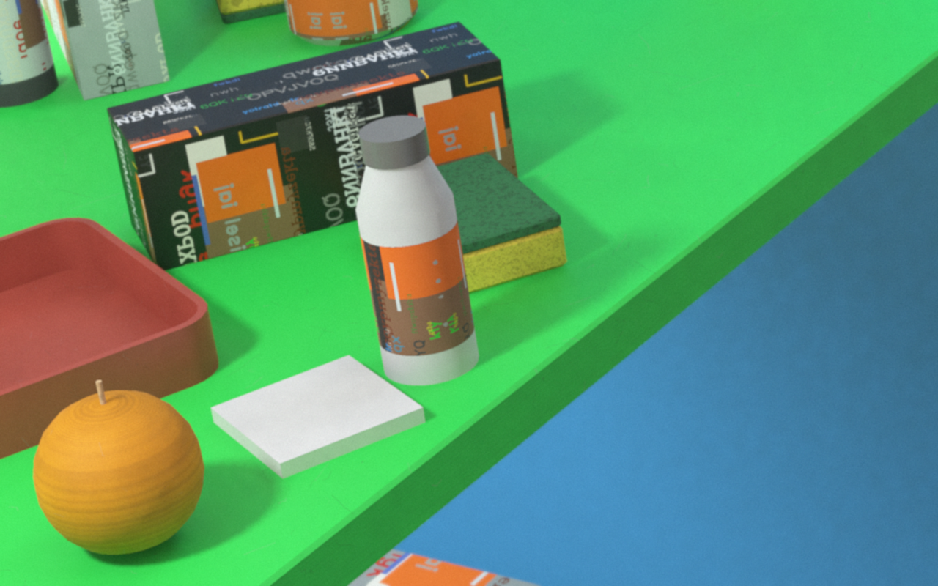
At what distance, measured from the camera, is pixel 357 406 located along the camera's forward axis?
124.2 centimetres

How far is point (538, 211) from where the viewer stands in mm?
1357

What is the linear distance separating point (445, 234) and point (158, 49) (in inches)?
18.68

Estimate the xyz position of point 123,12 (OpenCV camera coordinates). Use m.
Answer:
(-0.204, -0.165, 1.655)

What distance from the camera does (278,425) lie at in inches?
48.65

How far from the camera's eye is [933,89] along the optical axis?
154.7 centimetres

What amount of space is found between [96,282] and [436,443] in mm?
276

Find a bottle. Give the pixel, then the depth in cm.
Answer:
[413, 256], 124.0 cm

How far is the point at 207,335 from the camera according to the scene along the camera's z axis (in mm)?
1302

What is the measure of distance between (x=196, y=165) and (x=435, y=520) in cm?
137.2

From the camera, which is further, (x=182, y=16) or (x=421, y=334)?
(x=182, y=16)

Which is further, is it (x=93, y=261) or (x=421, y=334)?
(x=93, y=261)

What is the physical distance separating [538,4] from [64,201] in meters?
0.342

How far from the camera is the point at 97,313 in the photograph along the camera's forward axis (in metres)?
1.383

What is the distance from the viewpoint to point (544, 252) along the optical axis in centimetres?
135.3

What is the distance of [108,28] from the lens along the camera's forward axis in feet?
5.435

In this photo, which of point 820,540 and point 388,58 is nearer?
point 388,58

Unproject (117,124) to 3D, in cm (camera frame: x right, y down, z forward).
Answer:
(-17.9, -8.6, 143.3)

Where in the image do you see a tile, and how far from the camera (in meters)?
(317, 416), 1.238 meters
